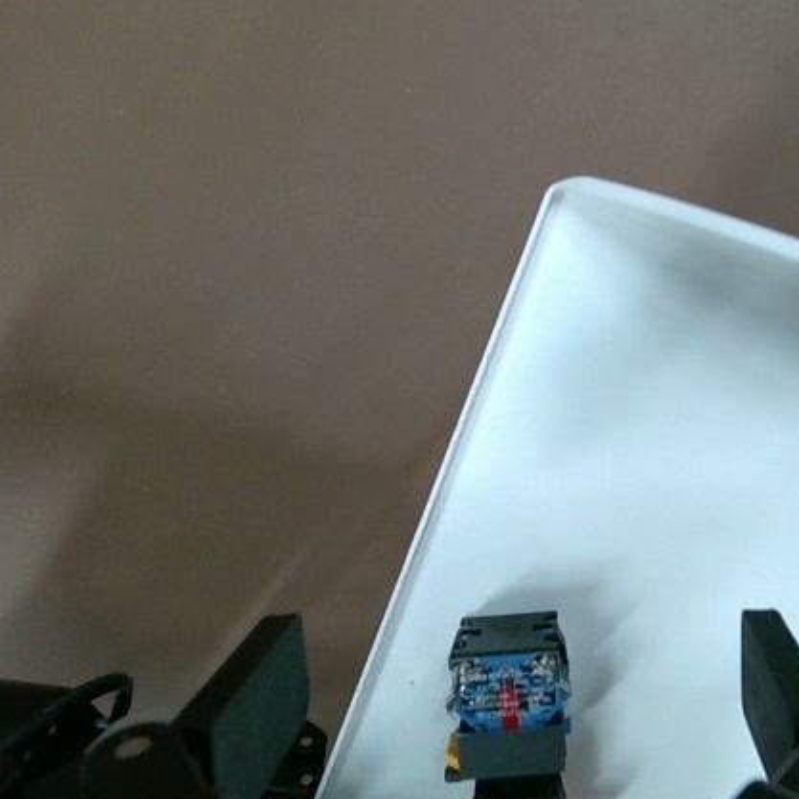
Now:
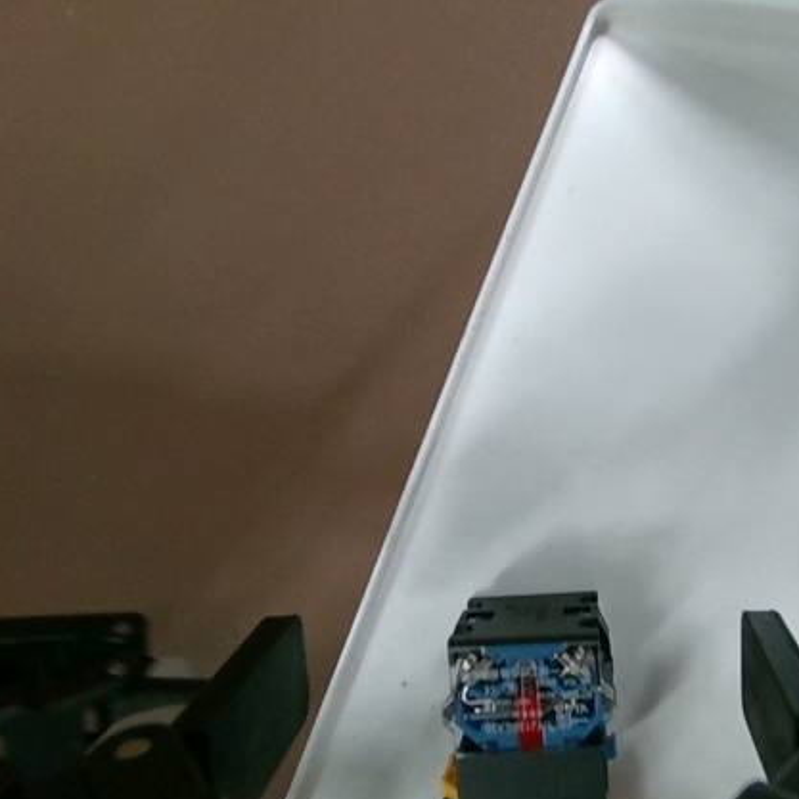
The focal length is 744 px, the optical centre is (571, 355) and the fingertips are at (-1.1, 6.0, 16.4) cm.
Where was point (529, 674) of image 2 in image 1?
[509, 676]
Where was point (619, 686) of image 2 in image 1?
[574, 682]
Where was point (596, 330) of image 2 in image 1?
[553, 419]
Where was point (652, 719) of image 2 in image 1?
[603, 704]
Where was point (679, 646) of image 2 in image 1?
[624, 650]
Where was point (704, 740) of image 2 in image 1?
[642, 719]
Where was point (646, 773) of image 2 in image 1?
[600, 743]
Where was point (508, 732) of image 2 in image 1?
[494, 717]
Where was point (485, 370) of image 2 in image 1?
[473, 449]
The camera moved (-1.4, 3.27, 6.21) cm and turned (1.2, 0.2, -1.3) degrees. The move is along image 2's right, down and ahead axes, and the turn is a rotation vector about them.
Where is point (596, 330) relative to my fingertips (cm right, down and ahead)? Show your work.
Match in image 1: (553, 419)
Lens distortion: small
With the camera's turn undone = (553, 419) rotated by (-1.2, -0.2, 1.3) degrees = (549, 434)
Parallax in y = 434 - 330 = 104 px
Pixels from centre = 434 - 355 = 79 px
Depth = (focal length × move down - pixels from centre × move ahead) / parallax = (744 × 3.27 - 79 × 6.21) / 104 = (2432.88 - 490.59) / 104 = 1942.29 / 104 = 18.7 cm
Right of the camera = (x - centre x) × depth / focal length = (596 - 571) × 18.7 / 744 = 0.6 cm
Down from the camera = (y - centre y) × depth / focal length = (330 - 355) × 18.7 / 744 = -0.6 cm
From the fingertips = (right, down, depth) - fingertips = (0.6, -0.6, 18.7) - (-1.1, 6.0, 16.4) = (1.7, -6.6, 2.3) cm
Is that point where the fingertips would close? no
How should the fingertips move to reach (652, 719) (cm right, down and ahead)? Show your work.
Match in image 1: (603, 704)
Lens distortion: small
With the camera's turn undone = (603, 704) rotated by (-1.2, -0.2, 1.3) degrees = (593, 724)
Parallax in x = 593 - 652 = -59 px
Pixels from centre = 593 - 571 = 22 px
Depth = (focal length × move right - pixels from centre × move ahead) / parallax = (744 × (-1.4) - 22 × 6.21) / (-59) = (-1041.6 - 136.62) / (-59) = -1178.22 / (-59) = 20.0 cm
Right of the camera = (x - centre x) × depth / focal length = (652 - 571) × 20.0 / 744 = 2.2 cm
Down from the camera = (y - centre y) × depth / focal length = (719 - 355) × 20.0 / 744 = 9.8 cm
From the fingertips = (right, down, depth) - fingertips = (2.2, 9.8, 20.0) - (-1.1, 6.0, 16.4) = (3.3, 3.8, 3.6) cm
Is that point where the fingertips would close? no
